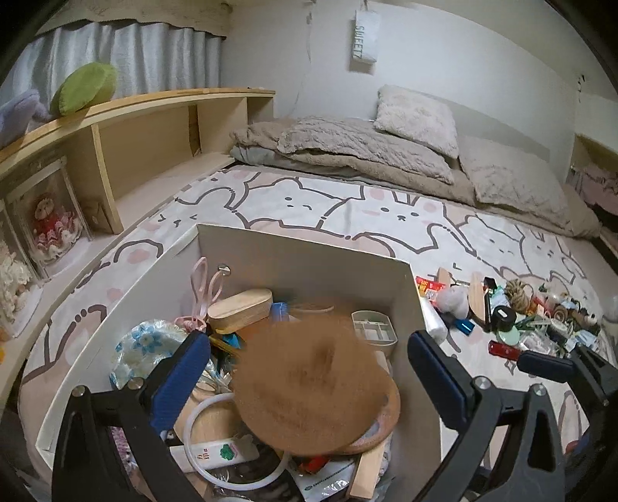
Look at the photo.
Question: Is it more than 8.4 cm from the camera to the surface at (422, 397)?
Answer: Yes

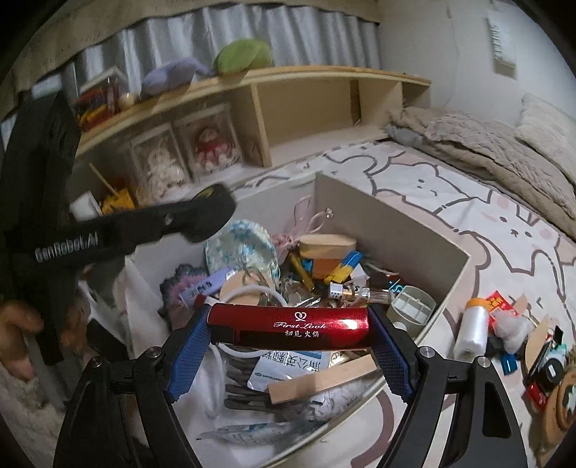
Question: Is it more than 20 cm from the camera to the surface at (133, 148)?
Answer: Yes

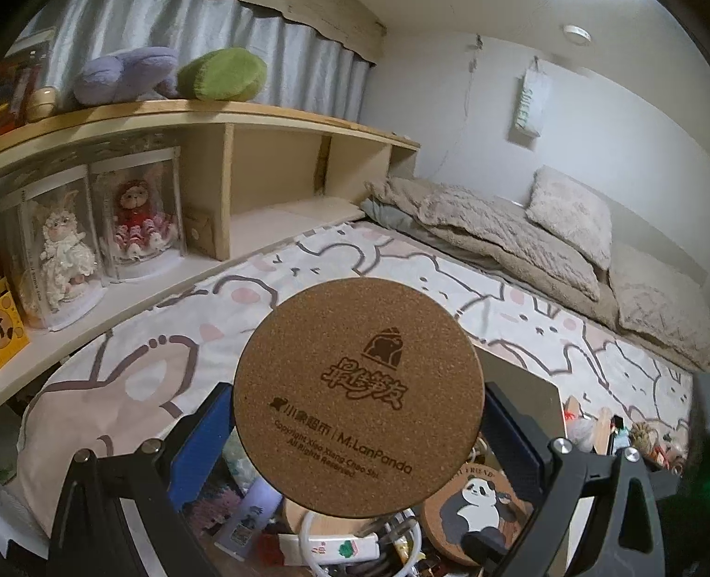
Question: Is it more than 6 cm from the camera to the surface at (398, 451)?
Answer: Yes

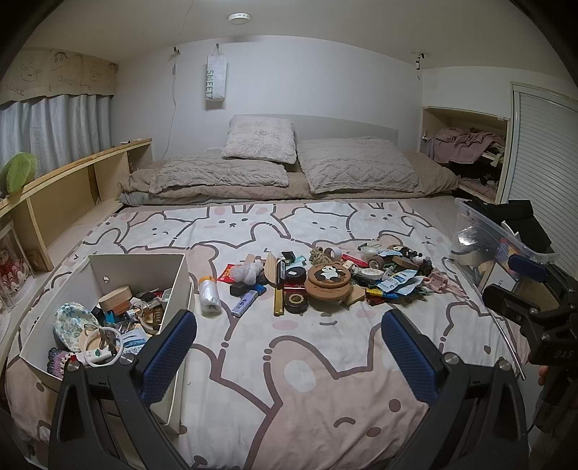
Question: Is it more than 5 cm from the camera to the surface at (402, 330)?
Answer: Yes

